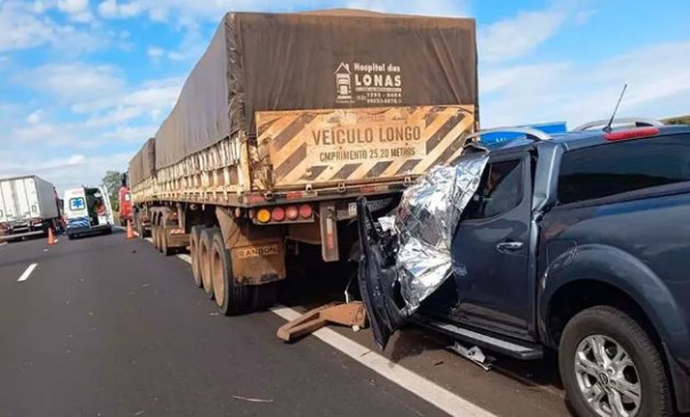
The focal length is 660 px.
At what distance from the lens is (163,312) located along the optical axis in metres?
8.87

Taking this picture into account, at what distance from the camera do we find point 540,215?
165 inches

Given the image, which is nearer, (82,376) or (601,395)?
(601,395)

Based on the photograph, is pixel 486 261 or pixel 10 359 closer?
pixel 486 261

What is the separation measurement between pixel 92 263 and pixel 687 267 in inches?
639

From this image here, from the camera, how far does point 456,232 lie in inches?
197

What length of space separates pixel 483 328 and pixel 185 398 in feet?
7.71

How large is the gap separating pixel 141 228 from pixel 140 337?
19771 mm

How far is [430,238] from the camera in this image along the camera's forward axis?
5250mm

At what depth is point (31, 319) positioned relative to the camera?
9.26 metres

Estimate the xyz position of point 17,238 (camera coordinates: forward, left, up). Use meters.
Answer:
(38.38, 19.03, -1.76)

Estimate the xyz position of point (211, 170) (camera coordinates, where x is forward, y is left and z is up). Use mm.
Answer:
(8719, 1762, 505)

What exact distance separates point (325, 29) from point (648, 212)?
15.2 ft

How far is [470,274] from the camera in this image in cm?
479

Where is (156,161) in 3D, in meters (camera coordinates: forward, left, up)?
(17.59, 5.02, 1.26)

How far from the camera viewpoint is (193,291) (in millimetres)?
10578

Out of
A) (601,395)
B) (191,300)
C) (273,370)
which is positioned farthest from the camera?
(191,300)

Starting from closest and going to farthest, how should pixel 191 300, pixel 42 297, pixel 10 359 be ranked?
pixel 10 359 → pixel 191 300 → pixel 42 297

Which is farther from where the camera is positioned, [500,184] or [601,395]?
[500,184]

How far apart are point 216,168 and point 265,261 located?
64.0 inches

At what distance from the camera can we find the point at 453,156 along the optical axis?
7.85 m

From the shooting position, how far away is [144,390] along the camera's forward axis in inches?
214

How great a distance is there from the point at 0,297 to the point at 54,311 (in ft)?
9.48
